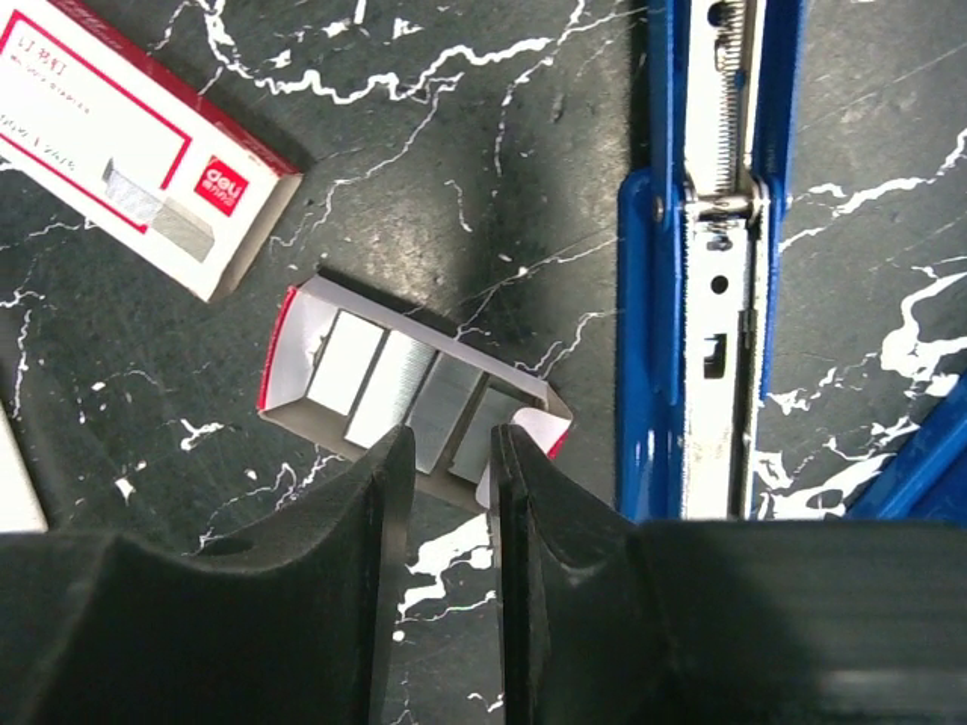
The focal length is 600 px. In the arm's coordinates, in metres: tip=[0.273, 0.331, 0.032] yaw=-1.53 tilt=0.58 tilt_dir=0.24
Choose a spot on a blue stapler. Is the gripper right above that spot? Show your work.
Blue stapler: at (700, 215)
Spot straight below the gripper: (456, 422)
Gap right in the picture: about 0.051 m
Gap up in the picture: about 0.055 m
Picture right, in the arm's axes = (cos(yaw), sin(yaw)) = (cos(-1.53), sin(-1.53)) = (0.041, -0.999)
Picture up, in the arm's axes = (-sin(yaw), cos(yaw)) = (0.999, 0.041)
Move = gap right * picture right + gap up * picture up = 0.051 * (0.041, -0.999) + 0.055 * (0.999, 0.041) = (0.057, -0.049) m
Target = tip + move = (0.273, 0.331) + (0.057, -0.049) = (0.330, 0.282) m
Length of the move = sqrt(0.057^2 + (-0.049)^2) = 0.075 m
Lined up (within 0.02 m)? 0.075 >= 0.02, so no
